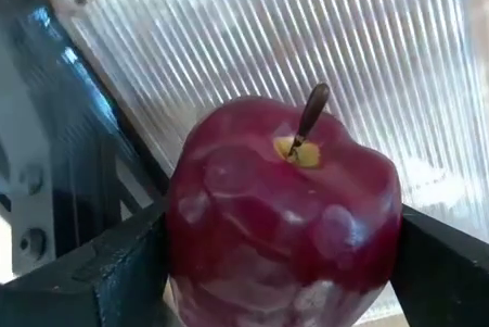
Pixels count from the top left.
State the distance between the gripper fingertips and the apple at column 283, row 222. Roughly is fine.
about 4 centimeters
